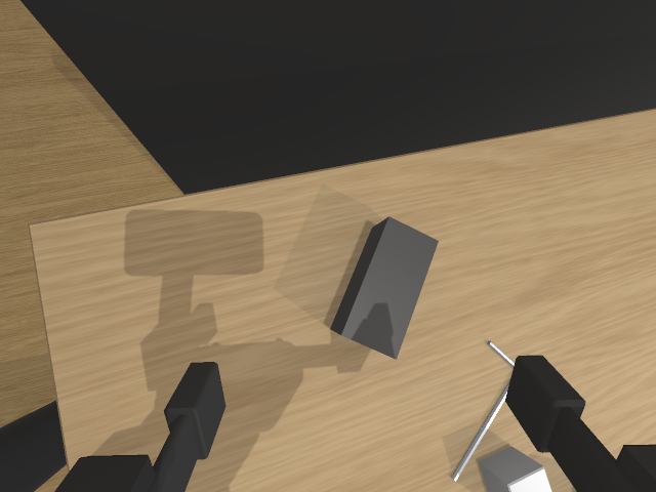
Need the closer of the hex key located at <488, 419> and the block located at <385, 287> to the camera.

The block.

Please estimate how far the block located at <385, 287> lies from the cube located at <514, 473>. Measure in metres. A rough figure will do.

The distance is about 0.14m.

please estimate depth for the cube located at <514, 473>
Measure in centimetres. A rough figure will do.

Somewhere near 18cm.

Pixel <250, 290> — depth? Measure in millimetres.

Estimated at 190mm.

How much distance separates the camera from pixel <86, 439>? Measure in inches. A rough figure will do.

Estimated at 6in.

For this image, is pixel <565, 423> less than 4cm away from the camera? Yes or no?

no

